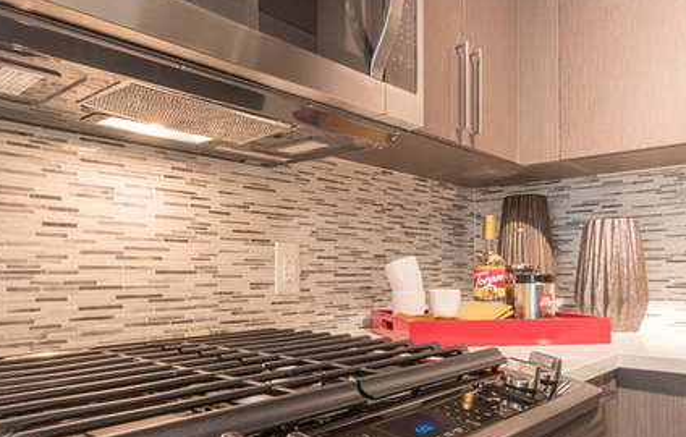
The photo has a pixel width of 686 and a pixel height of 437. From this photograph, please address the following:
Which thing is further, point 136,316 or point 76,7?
point 136,316

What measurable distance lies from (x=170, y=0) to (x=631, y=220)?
60.2 inches

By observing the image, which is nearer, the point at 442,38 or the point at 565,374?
the point at 565,374

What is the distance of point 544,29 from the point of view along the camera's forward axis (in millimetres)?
1819

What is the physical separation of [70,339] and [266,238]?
54 centimetres

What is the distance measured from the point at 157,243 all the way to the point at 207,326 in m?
0.23

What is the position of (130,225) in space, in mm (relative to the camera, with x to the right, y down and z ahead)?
(-425, 15, 1104)

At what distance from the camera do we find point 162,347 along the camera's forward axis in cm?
102

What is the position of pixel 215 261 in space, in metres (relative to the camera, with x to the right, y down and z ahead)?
(-0.29, 0.10, 1.27)

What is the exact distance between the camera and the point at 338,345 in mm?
1081

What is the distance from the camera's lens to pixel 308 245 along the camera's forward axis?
152 cm

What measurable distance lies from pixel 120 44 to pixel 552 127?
138 cm

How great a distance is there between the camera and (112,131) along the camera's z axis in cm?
105

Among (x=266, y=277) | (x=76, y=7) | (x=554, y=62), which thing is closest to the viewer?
(x=76, y=7)

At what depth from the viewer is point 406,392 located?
0.79m

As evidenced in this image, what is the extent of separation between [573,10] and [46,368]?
1.70 m

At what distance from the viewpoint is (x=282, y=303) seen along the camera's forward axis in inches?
56.6

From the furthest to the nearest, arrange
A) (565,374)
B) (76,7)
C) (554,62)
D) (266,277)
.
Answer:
(554,62)
(266,277)
(565,374)
(76,7)

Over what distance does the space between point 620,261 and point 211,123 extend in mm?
1322

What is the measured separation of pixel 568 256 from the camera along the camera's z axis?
2054mm

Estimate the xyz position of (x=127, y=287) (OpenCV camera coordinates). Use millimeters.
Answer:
(-430, 136, 1089)

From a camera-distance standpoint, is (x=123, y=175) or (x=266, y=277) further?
(x=266, y=277)

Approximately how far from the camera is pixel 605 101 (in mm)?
1685
